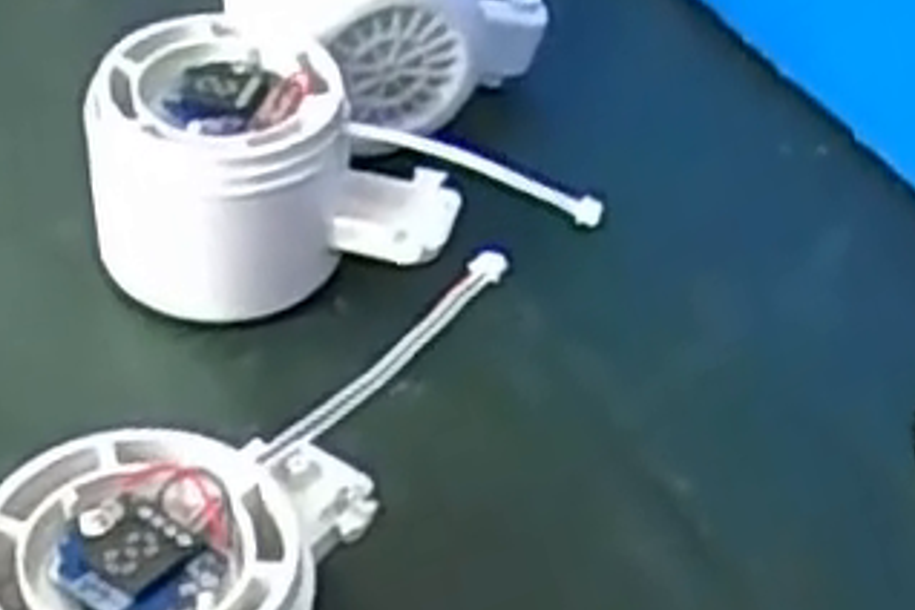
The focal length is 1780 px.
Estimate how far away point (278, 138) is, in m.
0.40
